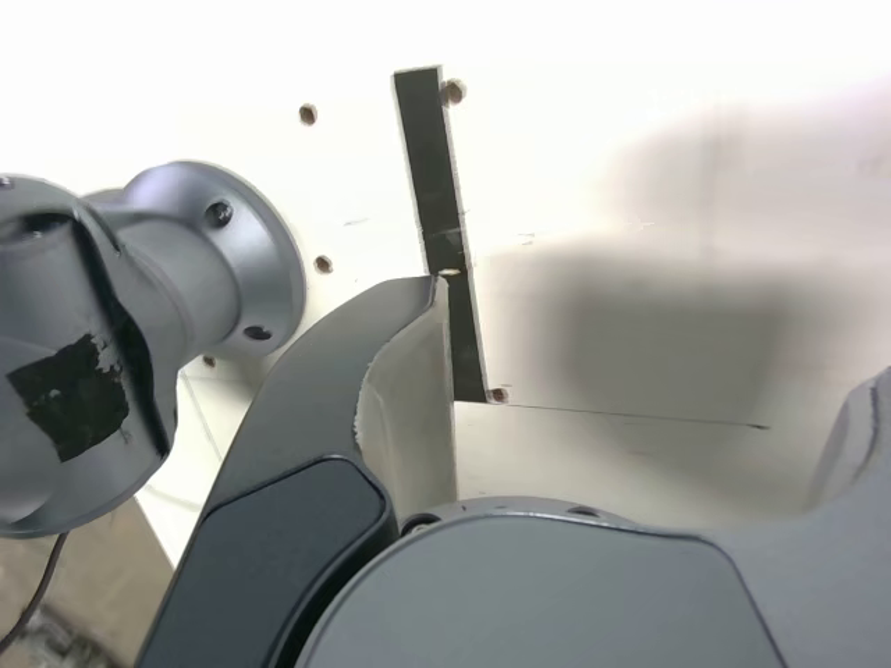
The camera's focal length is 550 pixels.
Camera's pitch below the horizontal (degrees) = 55 degrees
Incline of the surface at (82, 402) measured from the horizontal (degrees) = 88 degrees
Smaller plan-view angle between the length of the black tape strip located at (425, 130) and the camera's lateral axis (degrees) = 79 degrees
